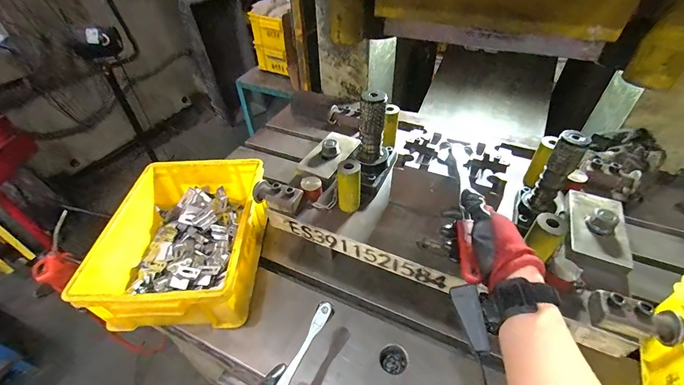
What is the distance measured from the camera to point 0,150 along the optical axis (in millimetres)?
1572

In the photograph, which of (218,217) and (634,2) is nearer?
(634,2)

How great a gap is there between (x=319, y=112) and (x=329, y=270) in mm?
589

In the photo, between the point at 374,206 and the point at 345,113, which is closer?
the point at 374,206

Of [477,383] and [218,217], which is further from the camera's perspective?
[218,217]

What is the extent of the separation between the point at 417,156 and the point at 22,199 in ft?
7.70

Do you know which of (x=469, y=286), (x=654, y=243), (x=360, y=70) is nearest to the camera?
(x=469, y=286)

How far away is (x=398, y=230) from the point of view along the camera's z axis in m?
0.57

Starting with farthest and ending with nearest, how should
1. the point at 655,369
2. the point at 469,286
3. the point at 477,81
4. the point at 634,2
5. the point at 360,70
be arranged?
the point at 477,81 → the point at 360,70 → the point at 655,369 → the point at 469,286 → the point at 634,2

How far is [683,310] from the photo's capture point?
45.8cm

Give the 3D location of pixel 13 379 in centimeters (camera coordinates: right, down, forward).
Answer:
(-137.2, 78.0, 133.3)

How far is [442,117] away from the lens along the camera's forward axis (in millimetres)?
1262

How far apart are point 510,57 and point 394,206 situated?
0.98 metres

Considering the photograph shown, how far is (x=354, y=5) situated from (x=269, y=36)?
126.9cm

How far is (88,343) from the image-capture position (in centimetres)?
143.0

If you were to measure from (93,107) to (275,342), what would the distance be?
2312 mm

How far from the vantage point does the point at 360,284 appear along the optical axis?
2.092ft

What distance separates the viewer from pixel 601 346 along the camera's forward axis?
0.44 metres

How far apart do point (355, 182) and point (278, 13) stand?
4.244 feet

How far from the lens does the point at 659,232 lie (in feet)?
2.26

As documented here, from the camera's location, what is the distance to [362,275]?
0.64 meters

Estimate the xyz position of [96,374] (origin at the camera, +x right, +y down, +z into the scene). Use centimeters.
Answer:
(-110.4, 81.6, 143.3)

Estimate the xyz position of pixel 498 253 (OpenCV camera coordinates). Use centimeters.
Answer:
(17.1, 6.7, 34.8)
